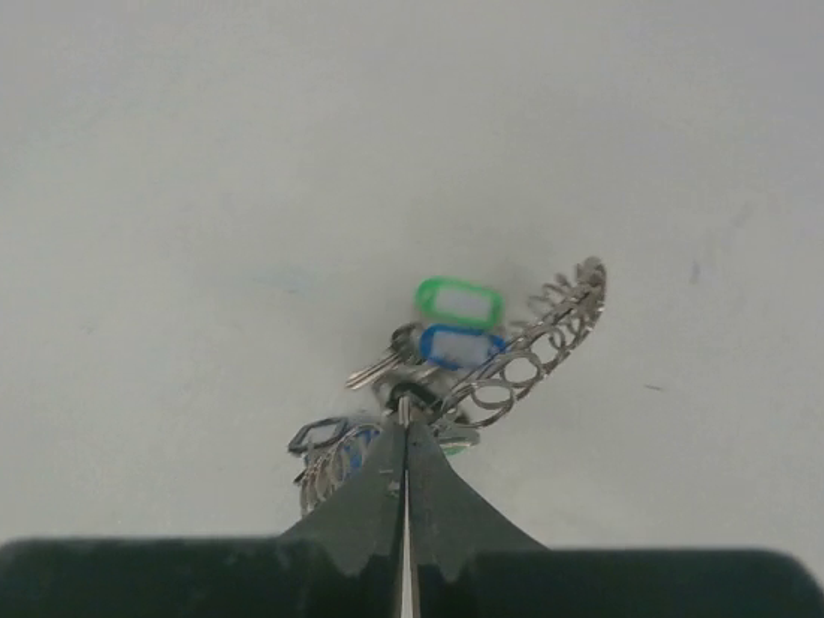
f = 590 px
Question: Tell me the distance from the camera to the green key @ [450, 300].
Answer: 32.7 centimeters.

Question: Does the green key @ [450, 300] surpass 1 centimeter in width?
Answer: Yep.

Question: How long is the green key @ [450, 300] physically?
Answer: 4.9 centimeters.

